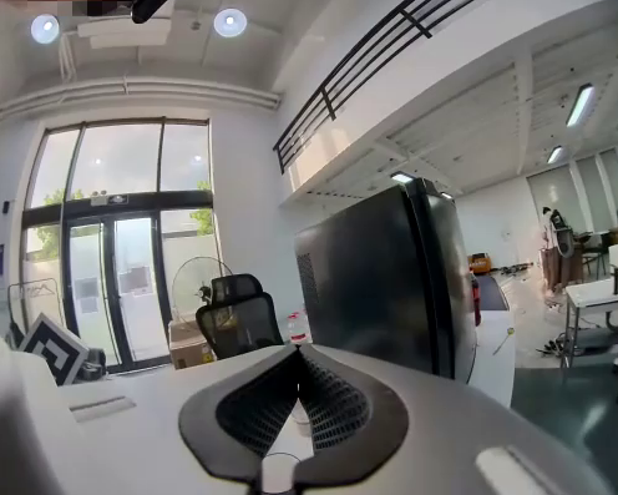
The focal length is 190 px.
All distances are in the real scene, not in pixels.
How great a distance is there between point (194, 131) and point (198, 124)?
0.722 ft

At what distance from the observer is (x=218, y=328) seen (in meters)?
0.893

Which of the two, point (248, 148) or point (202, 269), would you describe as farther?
point (248, 148)

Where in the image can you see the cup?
(270,478)

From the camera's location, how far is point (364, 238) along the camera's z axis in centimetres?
36.6

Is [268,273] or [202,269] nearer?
[202,269]

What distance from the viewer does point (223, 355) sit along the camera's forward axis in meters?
0.831

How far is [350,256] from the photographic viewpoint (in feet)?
1.301

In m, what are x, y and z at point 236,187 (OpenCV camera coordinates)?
(-1.250, -1.044, 3.033)

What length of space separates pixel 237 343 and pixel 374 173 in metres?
3.464

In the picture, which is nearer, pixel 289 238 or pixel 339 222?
pixel 339 222

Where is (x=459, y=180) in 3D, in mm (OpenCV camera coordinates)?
(3684, -1665, 3823)

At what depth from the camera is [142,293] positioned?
2160 millimetres

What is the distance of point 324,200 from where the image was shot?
4.061m

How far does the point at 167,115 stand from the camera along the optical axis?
2.676 m

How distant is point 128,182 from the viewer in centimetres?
223.2

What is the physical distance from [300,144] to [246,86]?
1930mm

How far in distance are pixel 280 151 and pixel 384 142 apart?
82.56 inches
